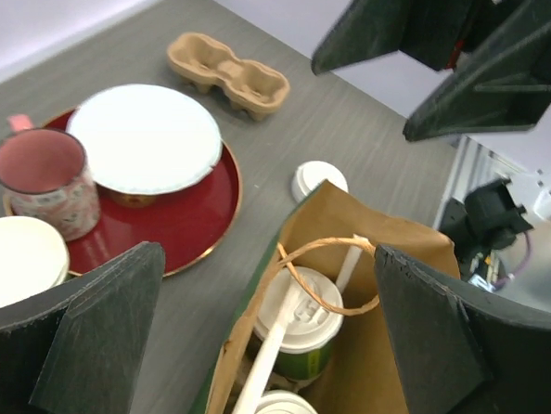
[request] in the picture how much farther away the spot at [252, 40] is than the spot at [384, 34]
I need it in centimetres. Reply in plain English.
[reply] How much farther the spot at [252, 40] is than the spot at [384, 34] from the camera: 54.8 centimetres.
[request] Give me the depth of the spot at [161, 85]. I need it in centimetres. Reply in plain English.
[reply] Measured from the camera, the spot at [161, 85] is 64.2 centimetres away.
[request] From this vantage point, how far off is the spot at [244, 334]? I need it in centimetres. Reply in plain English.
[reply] The z-distance from the camera to the spot at [244, 334] is 22.6 centimetres.
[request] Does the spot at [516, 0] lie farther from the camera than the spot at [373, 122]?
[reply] No.
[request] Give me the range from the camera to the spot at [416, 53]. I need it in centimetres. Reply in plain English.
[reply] Seen from the camera, the spot at [416, 53] lies at a depth of 24.5 centimetres.
